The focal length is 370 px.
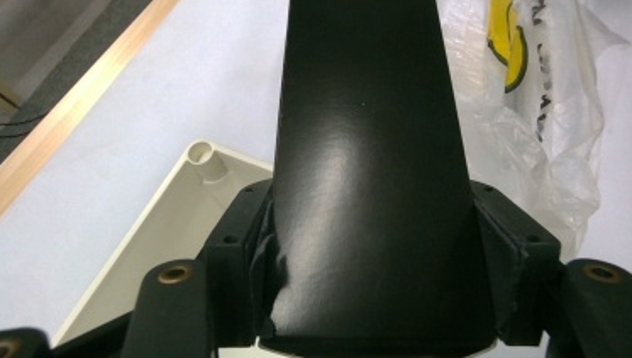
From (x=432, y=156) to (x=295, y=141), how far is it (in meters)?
0.037

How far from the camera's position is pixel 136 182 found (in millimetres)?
334

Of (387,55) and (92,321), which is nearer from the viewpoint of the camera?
(387,55)

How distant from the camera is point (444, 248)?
8.5 cm

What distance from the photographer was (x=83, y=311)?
0.203 m

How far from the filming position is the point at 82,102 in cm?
40.0

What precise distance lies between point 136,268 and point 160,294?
0.187 metres

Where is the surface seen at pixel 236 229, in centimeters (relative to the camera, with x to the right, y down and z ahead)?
(-1.7, 1.1, 8.0)

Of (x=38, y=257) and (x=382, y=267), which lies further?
(x=38, y=257)

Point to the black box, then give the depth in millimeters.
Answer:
(370, 141), 101 millimeters

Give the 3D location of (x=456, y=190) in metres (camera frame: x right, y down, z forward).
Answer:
(0.036, 0.003, 0.092)

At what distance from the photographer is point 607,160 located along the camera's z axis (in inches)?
11.45

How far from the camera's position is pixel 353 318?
79mm

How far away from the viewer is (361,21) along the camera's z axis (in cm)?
13.9

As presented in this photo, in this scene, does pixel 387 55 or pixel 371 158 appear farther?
pixel 387 55

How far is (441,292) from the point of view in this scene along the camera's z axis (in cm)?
8.1

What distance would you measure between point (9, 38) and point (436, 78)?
6.175 ft

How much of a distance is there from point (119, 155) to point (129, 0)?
1.474 meters
